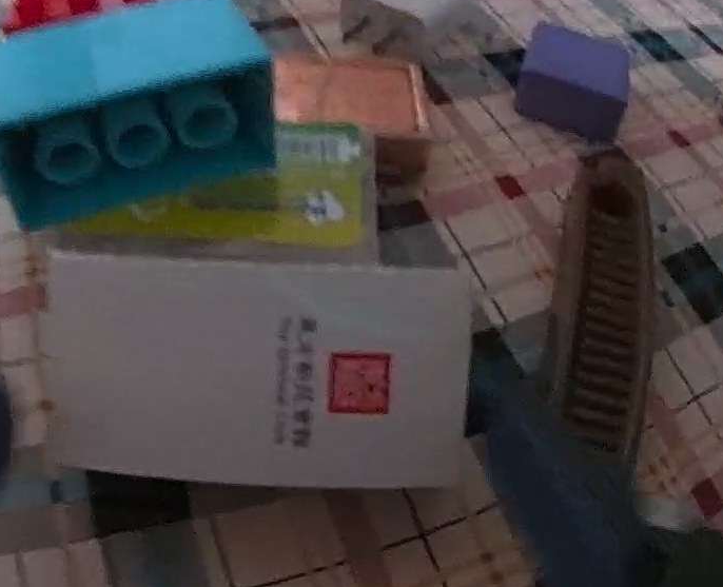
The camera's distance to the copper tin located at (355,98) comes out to 18 cm.
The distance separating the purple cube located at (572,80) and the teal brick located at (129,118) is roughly 14 cm.
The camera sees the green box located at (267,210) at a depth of 14 cm.
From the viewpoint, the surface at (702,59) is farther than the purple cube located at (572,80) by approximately 6 cm.
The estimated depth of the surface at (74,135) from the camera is 12 cm.
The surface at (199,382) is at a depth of 11 cm.
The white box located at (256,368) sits 11 cm from the camera.
